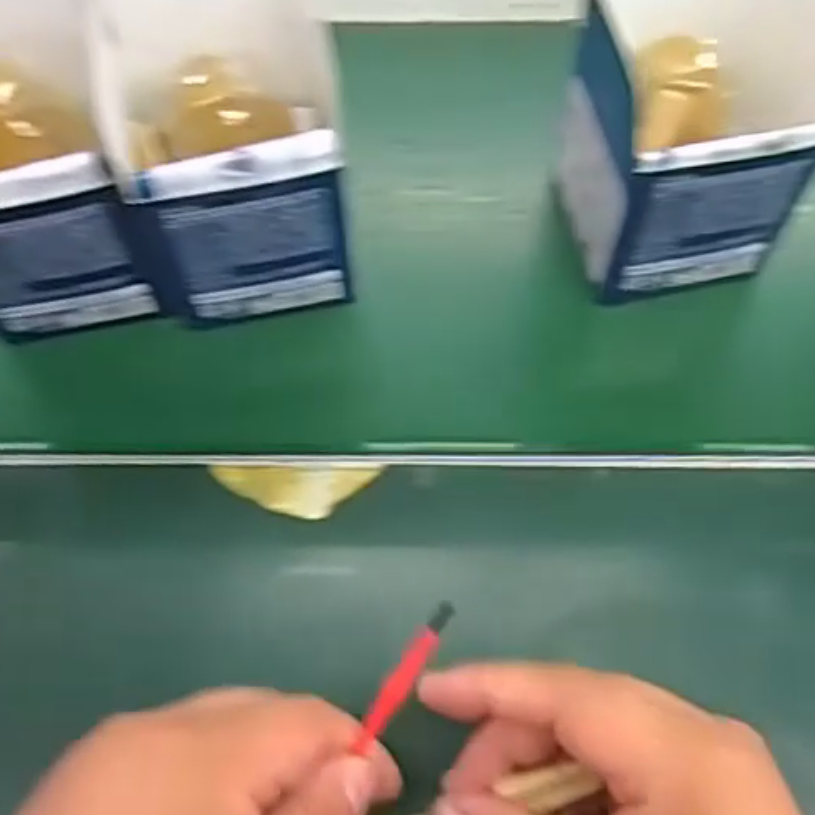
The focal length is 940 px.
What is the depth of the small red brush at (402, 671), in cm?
27.1
